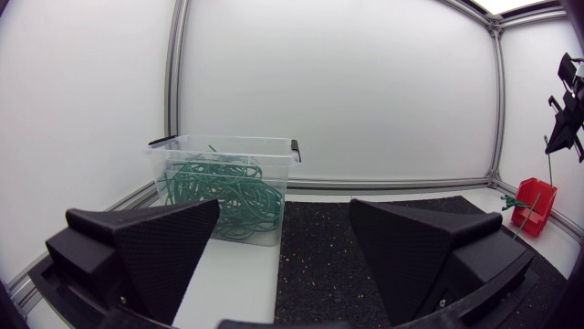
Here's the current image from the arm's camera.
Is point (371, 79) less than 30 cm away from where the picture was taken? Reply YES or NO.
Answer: NO
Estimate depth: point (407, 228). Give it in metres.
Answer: 0.055 m
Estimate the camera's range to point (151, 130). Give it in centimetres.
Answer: 51.9 cm
